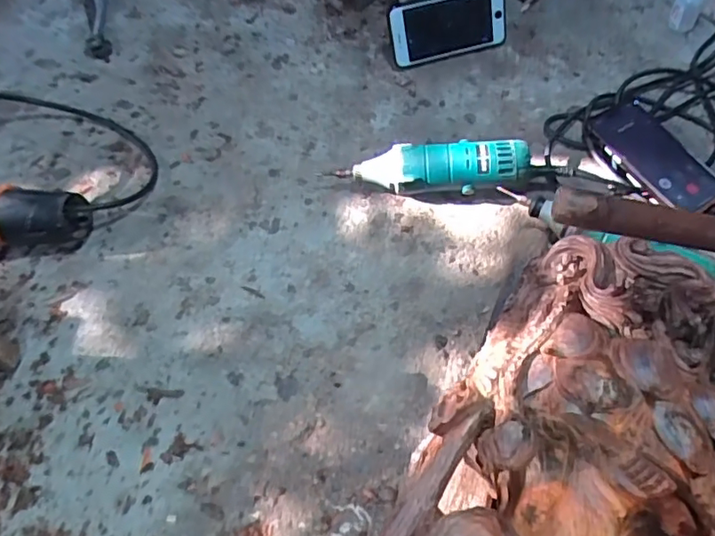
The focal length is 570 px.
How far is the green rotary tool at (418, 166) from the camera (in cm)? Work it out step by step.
Opposite edges: (331, 172), (528, 171)
Real size parallel to the image plane: about 21.9 cm
Size in pixels = sqrt((528 - 331)^2 + (172 - 171)^2) = 197 px
Depth = focal length * real size / size in pixels = 570 * 21.9 / 197 = 63.4 cm
